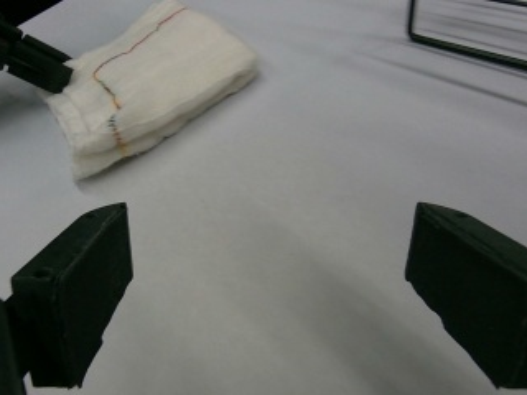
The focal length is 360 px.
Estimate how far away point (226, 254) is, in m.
0.167
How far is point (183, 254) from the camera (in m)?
0.173
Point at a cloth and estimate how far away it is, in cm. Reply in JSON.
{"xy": [150, 79], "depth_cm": 24.8}
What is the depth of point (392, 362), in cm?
12.5
